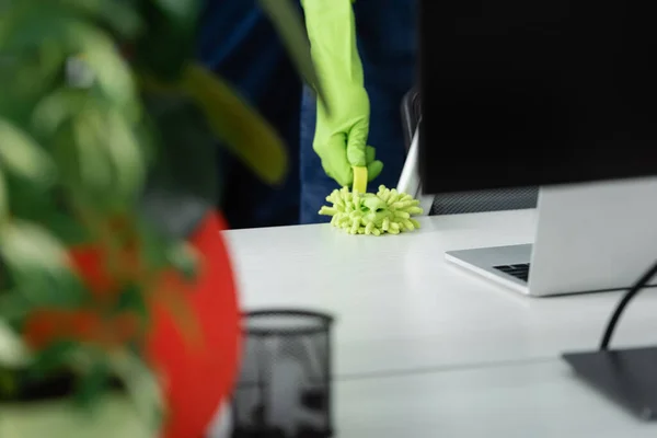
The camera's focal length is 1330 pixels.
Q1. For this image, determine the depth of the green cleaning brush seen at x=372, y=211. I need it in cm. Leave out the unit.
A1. 194.1

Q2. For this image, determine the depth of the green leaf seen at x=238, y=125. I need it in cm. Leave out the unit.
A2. 104.6

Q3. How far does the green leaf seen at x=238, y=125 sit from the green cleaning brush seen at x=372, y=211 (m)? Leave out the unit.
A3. 0.907

